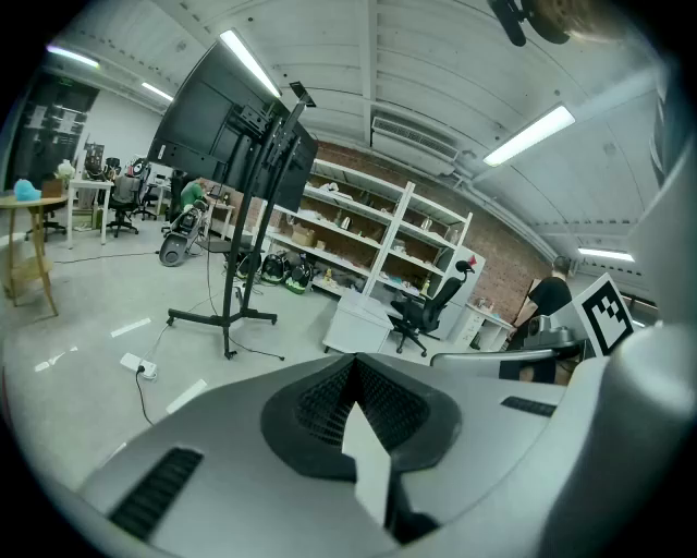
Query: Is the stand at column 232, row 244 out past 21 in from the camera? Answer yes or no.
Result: Yes.
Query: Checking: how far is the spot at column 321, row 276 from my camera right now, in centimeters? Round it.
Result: 276 cm.
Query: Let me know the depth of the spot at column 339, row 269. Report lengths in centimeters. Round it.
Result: 307 cm.
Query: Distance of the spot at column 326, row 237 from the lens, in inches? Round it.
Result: 117 in.
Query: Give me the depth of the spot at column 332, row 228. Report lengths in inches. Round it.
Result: 90 in.
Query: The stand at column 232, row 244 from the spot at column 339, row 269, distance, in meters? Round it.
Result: 2.25 m.
